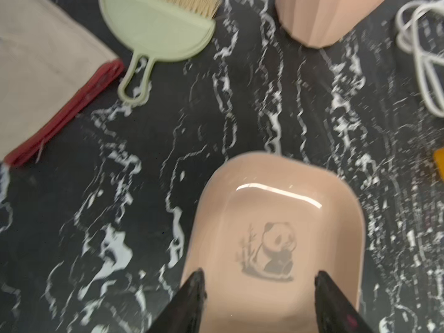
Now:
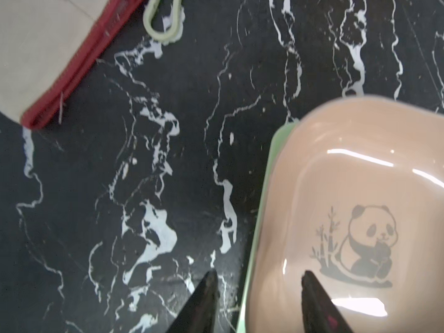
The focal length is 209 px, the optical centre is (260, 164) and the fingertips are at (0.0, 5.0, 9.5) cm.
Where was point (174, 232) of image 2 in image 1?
[130, 250]
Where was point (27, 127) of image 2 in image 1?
[7, 165]
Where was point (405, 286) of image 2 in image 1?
[302, 279]
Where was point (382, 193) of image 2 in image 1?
[285, 213]
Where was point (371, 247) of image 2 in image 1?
[278, 252]
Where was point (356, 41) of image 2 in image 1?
[274, 111]
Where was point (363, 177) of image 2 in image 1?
[272, 203]
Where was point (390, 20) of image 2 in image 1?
[296, 99]
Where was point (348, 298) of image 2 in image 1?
[263, 290]
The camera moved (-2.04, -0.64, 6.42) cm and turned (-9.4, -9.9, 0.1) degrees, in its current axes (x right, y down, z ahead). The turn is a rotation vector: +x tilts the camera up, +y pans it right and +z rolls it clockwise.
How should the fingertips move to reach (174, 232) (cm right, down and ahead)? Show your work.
In image 1: (130, 250)
Lens distortion: small, but non-square pixels can throw off triangulation
Estimated depth ~ 15.7 cm
Right of the camera ~ -6.4 cm
Down from the camera ~ 4.7 cm
From the fingertips = (right, down, depth) - fingertips = (-6.4, 4.7, 15.7) - (0.0, 5.0, 9.5) = (-6.4, -0.3, 6.2) cm
Between the fingers? no
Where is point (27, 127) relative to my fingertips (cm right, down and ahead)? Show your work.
In image 1: (7, 165)
Lens distortion: small
With the camera's turn undone = (7, 165) rotated by (9.4, 9.9, -0.1) degrees = (79, 133)
Shift in x = 79 - 27 = 52 px
Pixels from centre = 79 - 260 = -181 px
Depth = (focal length * move right - pixels from centre * move ahead) / shift = (209 * (-2.04) - (-181) * 6.42) / 52 = (-426.36 - (-1162.02)) / 52 = 735.66 / 52 = 14.1 cm
Right of the camera = (x - centre x) * depth / focal length = (27 - 260) * 14.1 / 209 = -15.7 cm
Down from the camera = (y - centre y) * depth / focal length = (127 - 164) * 14.1 / 209 = -2.5 cm
From the fingertips = (right, down, depth) - fingertips = (-15.7, -2.5, 14.1) - (0.0, 5.0, 9.5) = (-15.7, -7.5, 4.6) cm
Between the fingers? no
